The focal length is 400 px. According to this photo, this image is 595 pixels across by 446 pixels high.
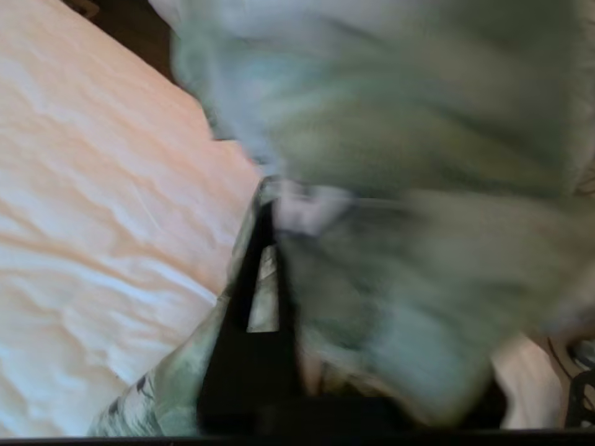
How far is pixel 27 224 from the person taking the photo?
44.8 cm

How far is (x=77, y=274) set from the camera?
1.417 feet

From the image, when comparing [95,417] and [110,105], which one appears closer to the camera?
[95,417]

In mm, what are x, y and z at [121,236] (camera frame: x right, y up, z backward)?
(-211, -16, -471)

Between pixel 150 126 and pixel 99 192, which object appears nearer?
pixel 99 192

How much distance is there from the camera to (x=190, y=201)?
524 millimetres

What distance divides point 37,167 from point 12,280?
160 millimetres

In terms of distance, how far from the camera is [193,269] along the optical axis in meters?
0.474

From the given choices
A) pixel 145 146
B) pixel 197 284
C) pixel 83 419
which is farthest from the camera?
pixel 145 146

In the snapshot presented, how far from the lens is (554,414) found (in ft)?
1.654

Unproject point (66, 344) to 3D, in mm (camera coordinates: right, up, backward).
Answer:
(-233, -123, -391)

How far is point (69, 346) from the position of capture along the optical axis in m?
0.391

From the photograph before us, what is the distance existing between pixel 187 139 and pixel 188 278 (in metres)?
0.226

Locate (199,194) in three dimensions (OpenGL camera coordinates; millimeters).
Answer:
(-132, 39, -535)

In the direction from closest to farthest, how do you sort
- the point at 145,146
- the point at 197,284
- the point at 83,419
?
the point at 83,419 → the point at 197,284 → the point at 145,146

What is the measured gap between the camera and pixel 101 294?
428 millimetres

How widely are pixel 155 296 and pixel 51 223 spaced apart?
0.153m

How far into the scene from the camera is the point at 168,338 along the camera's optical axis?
425mm

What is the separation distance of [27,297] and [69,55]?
418 mm

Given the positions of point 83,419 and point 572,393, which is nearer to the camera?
point 83,419

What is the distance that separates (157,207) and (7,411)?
26.1 centimetres

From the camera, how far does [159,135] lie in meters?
0.576

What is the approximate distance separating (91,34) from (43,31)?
72 mm
